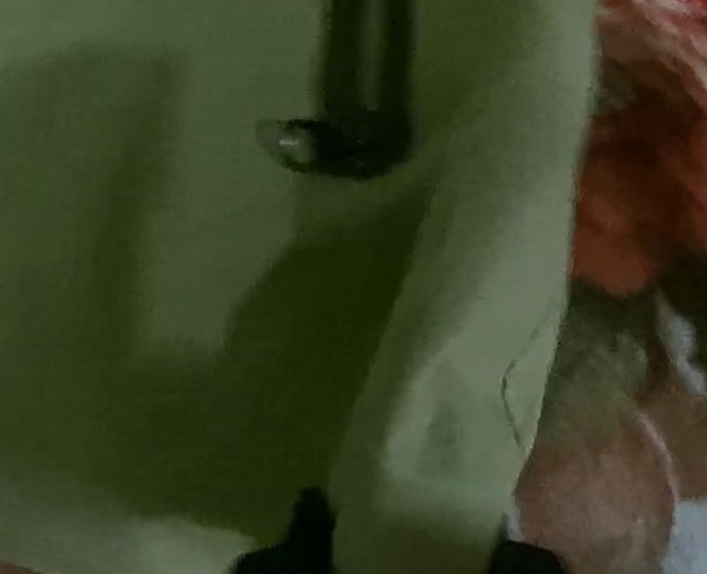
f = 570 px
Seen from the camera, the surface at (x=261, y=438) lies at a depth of fourteen centimetres.
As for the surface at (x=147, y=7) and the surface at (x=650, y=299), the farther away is the surface at (x=147, y=7).
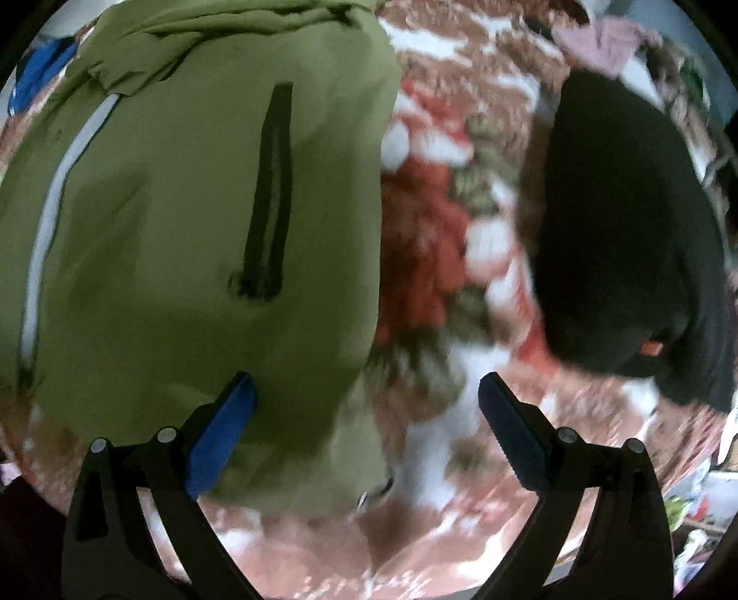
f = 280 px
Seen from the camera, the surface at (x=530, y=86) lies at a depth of twenty-five centimetres.
